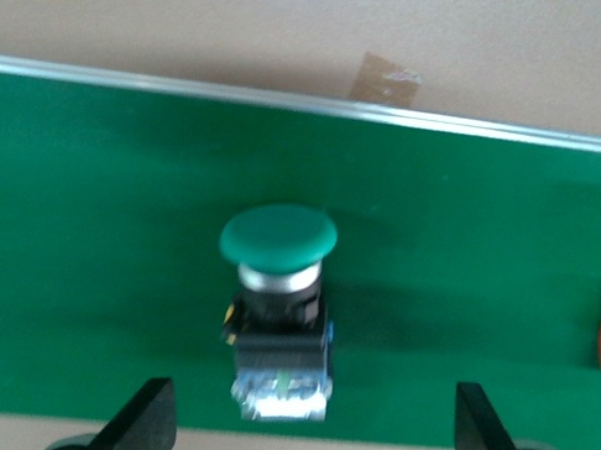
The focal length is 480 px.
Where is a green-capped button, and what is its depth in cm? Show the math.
Pixel: (280, 239)
Edges: (220, 239), (335, 239)
Apparent size = 335 - 220 = 115 px
Actual size ≈ 3.9 cm
Distance = focal length · actual size / apparent size = 480 · 3.9 / 115 = 16.3 cm
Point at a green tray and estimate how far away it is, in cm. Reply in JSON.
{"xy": [491, 236], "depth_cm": 18.0}
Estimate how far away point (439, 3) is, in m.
0.21
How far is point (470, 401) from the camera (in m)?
0.13
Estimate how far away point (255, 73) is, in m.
0.22
